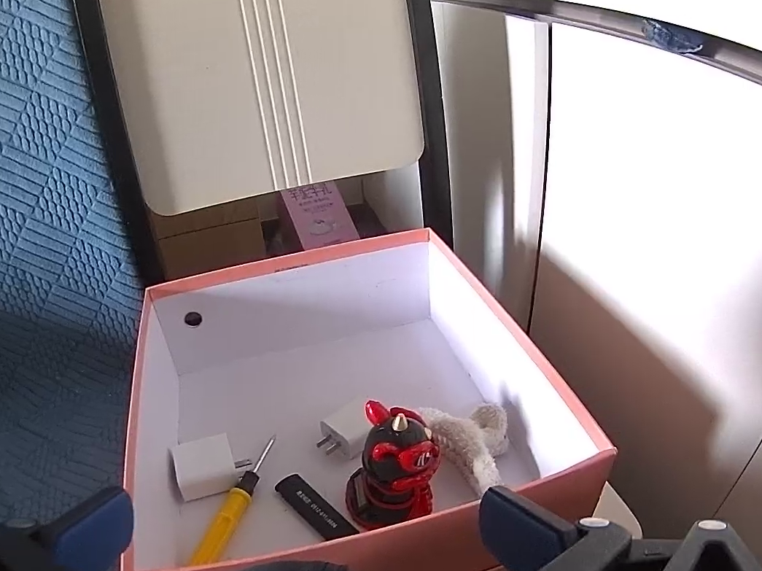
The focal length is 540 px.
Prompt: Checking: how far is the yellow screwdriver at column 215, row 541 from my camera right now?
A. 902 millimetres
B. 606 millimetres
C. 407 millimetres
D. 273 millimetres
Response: C

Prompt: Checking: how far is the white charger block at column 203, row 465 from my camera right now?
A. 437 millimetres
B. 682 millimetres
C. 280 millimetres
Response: A

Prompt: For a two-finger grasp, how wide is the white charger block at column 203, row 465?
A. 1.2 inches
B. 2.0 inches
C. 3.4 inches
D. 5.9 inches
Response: B

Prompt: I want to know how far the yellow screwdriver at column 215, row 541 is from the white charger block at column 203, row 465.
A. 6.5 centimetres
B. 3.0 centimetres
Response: A

